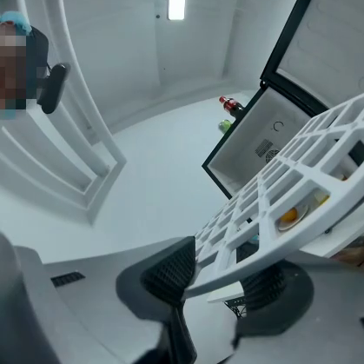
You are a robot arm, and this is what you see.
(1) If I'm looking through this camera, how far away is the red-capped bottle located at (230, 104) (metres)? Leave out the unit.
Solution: 0.460
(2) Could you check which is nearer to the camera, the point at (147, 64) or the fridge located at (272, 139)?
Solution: fridge located at (272, 139)
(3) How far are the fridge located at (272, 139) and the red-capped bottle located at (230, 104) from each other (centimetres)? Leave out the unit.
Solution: 22.3
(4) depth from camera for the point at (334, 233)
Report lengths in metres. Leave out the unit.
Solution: 0.194
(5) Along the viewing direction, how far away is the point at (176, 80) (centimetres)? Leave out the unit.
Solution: 200.5
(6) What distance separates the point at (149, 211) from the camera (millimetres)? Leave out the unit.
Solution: 1067
